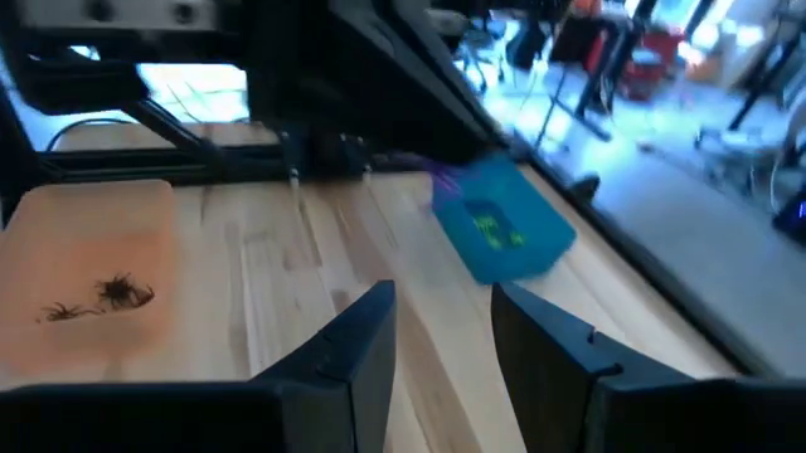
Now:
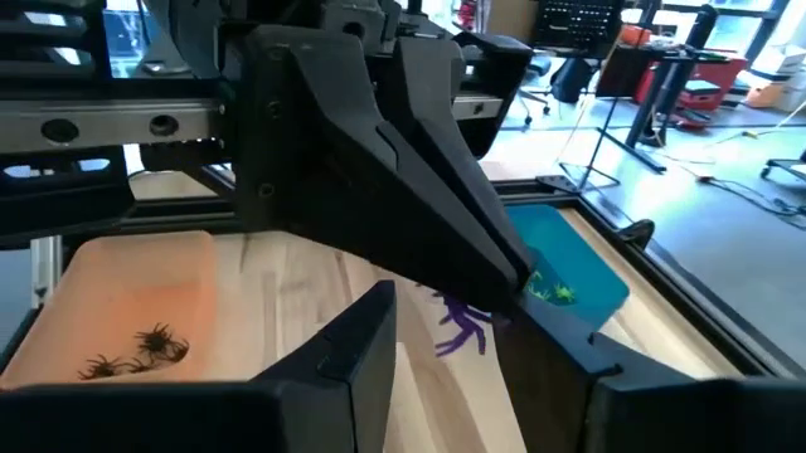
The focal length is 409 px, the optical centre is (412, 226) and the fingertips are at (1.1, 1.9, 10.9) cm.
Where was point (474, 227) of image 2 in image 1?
[454, 101]
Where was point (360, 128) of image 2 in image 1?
[359, 21]
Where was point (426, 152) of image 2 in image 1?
[414, 45]
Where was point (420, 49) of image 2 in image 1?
out of view
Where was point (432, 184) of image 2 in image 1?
[418, 70]
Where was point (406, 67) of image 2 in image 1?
out of view
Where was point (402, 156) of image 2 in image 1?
[397, 46]
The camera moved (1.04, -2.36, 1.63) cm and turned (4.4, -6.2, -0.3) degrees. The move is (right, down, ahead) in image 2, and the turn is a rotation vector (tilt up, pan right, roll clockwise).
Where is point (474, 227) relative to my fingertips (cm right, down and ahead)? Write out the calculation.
Same point in image 1: (454, 101)
Lens distortion: small
Corrected for the turn = (454, 101) rotated by (-4.4, 6.2, 0.3) degrees = (499, 133)
Shift in y = 133 - 227 = -94 px
Pixels from centre = 133 - 226 = -93 px
Depth = (focal length · move down - pixels from centre · move ahead) / shift = (409 · (-2.36) - (-93) · 1.63) / (-94) = (-965.24 - (-151.59)) / (-94) = -813.65 / (-94) = 8.7 cm
Right of the camera = (x - centre x) · depth / focal length = (474 - 412) · 8.7 / 409 = 1.3 cm
Down from the camera = (y - centre y) · depth / focal length = (227 - 226) · 8.7 / 409 = 0.0 cm
Offset = (right, down, depth) - fingertips = (1.3, 0.0, 8.7) - (1.1, 1.9, 10.9) = (0.2, -1.9, -2.2) cm
Between the fingers? no
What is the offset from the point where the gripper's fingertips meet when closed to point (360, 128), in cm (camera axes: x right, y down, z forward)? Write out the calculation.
Same point in image 1: (359, 21)
Lens distortion: small
Corrected for the turn = (359, 21) rotated by (-4.4, 6.2, 0.3) degrees = (406, 60)
Shift in y = 60 - 128 = -68 px
Pixels from centre = 60 - 226 = -166 px
Depth = (focal length · move down - pixels from centre · move ahead) / shift = (409 · (-2.36) - (-166) · 1.63) / (-68) = (-965.24 - (-270.58)) / (-68) = -694.66 / (-68) = 10.2 cm
Right of the camera = (x - centre x) · depth / focal length = (360 - 412) · 10.2 / 409 = -1.3 cm
Down from the camera = (y - centre y) · depth / focal length = (128 - 226) · 10.2 / 409 = -2.4 cm
Offset = (right, down, depth) - fingertips = (-1.3, -2.4, 10.2) - (1.1, 1.9, 10.9) = (-2.4, -4.3, -0.7) cm
Between the fingers? no
